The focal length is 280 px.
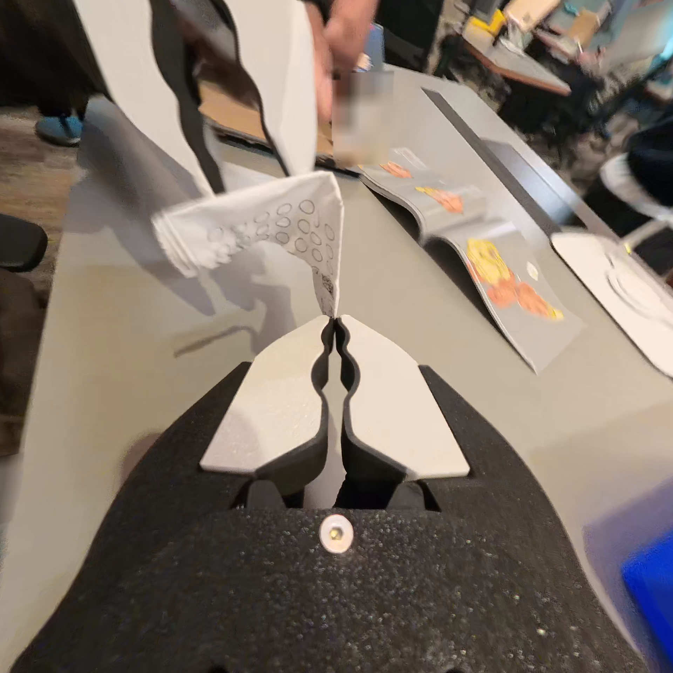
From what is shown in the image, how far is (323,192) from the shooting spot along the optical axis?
0.094 meters

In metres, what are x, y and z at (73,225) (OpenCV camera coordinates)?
(-0.204, -0.086, 0.219)

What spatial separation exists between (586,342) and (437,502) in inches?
14.46

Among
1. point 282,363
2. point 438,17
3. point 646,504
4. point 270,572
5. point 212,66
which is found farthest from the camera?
point 438,17

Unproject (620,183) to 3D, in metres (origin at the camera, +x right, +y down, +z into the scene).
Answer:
(0.646, -0.348, 0.641)

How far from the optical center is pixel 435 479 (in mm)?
64

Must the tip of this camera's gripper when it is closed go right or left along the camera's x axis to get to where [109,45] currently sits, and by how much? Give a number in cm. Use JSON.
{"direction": "left", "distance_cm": 8.1}

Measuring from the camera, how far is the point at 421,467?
65 millimetres

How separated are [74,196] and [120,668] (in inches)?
12.39

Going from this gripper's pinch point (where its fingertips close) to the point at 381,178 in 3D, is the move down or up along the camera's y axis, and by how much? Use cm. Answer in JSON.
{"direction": "up", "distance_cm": 19.6}

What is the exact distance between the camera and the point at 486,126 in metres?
0.601

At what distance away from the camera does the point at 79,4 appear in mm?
99

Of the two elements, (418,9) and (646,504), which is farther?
(418,9)

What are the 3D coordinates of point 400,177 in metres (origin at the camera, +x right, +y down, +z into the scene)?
(0.085, -0.212, 0.377)

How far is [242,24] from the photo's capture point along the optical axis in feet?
0.313

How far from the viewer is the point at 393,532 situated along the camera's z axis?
5.0 centimetres

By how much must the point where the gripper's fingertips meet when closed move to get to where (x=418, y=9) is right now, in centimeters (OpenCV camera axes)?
(46.7, -185.1, 145.9)

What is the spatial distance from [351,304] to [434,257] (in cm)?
13.3

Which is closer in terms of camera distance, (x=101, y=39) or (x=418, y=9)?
(x=101, y=39)

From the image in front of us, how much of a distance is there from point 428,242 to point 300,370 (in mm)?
295

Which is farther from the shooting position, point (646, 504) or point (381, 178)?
point (381, 178)

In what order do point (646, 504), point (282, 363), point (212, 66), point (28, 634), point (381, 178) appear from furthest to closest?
point (381, 178)
point (646, 504)
point (212, 66)
point (28, 634)
point (282, 363)

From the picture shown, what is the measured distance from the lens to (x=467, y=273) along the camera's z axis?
0.322 meters

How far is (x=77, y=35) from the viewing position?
10.1 centimetres

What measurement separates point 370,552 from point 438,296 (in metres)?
0.273

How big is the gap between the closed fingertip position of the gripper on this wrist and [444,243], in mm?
258

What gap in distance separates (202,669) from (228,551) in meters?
0.013
